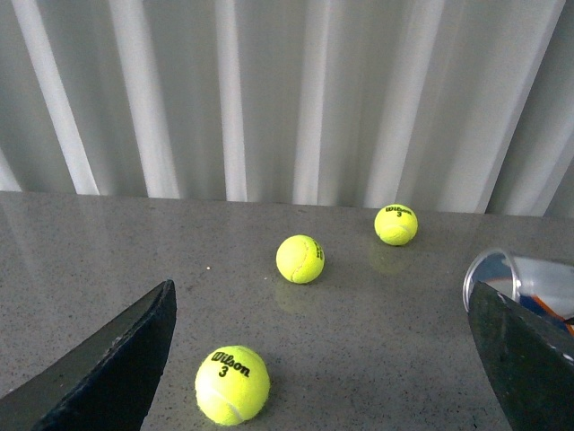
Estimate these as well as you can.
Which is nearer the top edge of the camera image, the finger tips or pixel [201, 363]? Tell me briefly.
The finger tips are nearer the top of the camera image than pixel [201, 363].
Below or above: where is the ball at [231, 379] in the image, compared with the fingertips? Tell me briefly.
In the image, the ball at [231, 379] is below the fingertips.
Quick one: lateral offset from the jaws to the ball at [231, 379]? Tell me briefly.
Maybe 0.056 m left.
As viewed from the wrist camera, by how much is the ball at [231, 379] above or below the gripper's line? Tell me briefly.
Should be 0.204 m down.
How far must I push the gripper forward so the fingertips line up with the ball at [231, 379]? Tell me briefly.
Looks like 0.122 m.
